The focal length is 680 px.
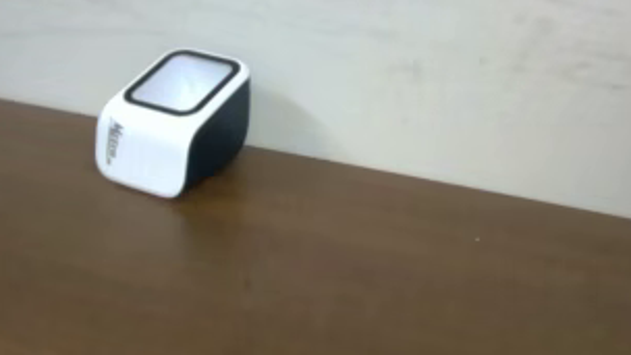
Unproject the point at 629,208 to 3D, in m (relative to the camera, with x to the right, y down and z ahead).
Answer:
(0.280, 0.028, 0.587)

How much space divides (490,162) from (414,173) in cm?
7.1

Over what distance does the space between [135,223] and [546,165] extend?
353 millimetres

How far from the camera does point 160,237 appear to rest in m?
0.49

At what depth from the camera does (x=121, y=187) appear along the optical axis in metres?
0.56

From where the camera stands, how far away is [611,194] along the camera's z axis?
1.926ft

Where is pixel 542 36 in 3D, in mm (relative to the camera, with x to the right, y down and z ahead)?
(185, -114, 551)

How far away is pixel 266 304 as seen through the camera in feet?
1.41

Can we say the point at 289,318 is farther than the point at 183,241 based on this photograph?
No

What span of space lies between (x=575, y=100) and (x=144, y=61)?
39.9cm

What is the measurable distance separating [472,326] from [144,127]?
0.962 feet

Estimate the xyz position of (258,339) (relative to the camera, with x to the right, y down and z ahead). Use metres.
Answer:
(-0.033, 0.096, 0.394)

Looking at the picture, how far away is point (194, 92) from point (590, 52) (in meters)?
0.32

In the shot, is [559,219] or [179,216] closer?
[179,216]

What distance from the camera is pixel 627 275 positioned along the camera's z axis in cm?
49.9

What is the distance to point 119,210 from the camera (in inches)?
20.67

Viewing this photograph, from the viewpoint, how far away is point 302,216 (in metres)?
0.54

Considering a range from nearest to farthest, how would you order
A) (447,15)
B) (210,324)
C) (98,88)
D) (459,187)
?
(210,324)
(447,15)
(459,187)
(98,88)

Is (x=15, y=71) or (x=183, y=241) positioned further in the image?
(x=15, y=71)

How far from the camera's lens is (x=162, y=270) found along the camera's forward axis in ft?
1.49

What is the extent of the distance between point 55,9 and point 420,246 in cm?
42.3

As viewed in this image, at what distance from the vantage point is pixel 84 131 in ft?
2.18

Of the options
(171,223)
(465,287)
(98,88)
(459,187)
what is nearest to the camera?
(465,287)
